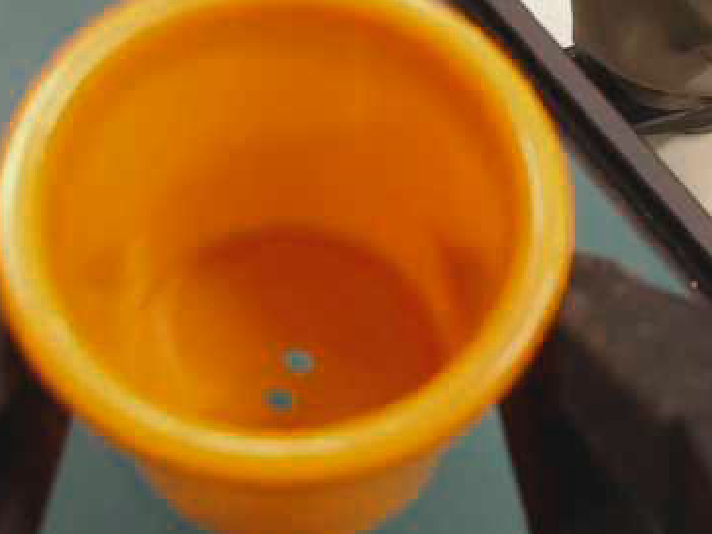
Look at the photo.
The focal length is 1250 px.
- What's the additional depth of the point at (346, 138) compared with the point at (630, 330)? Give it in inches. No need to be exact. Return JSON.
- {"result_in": 2}
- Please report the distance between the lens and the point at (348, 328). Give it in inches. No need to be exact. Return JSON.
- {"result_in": 7}
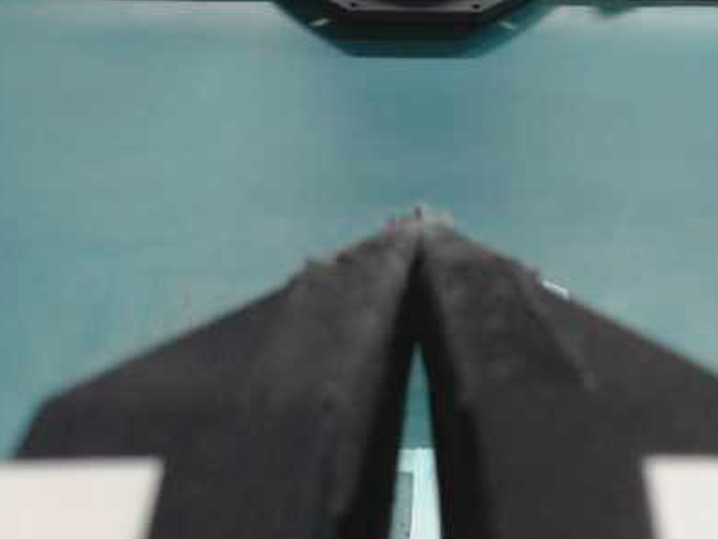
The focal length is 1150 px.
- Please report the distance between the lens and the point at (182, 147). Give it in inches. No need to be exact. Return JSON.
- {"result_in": 27}
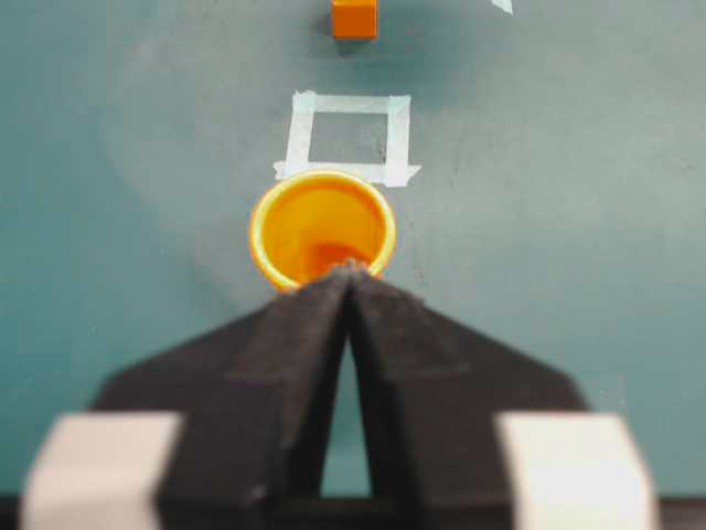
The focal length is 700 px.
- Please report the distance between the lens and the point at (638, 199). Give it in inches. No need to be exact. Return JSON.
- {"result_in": 14}
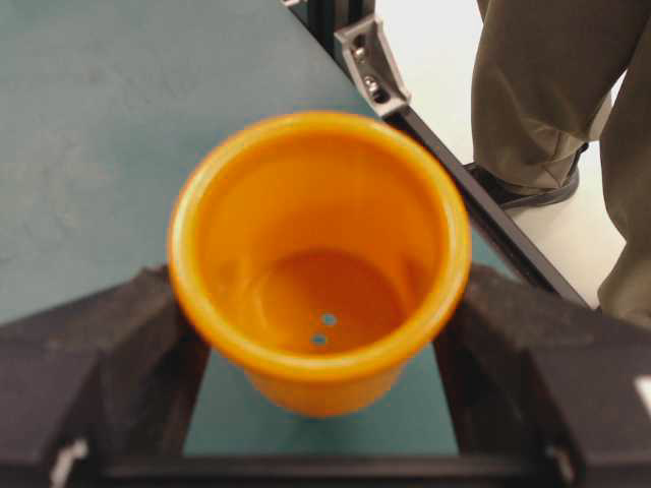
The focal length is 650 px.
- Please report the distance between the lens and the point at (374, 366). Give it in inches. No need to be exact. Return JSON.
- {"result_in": 4}
